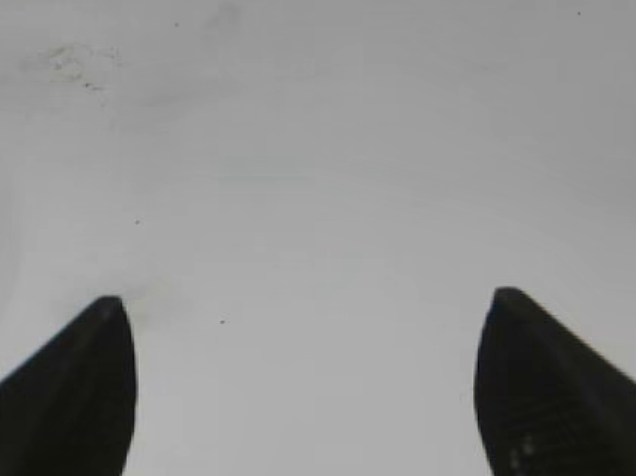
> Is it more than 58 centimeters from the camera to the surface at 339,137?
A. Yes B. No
B.
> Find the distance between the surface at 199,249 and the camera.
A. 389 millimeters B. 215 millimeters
A.
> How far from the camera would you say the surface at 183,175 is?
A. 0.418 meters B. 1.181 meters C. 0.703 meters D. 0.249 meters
A.
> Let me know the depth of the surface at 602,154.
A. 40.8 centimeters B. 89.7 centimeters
A.
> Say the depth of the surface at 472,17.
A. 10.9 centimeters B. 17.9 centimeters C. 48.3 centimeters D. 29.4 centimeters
C.
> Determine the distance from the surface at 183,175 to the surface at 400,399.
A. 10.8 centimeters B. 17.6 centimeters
B.
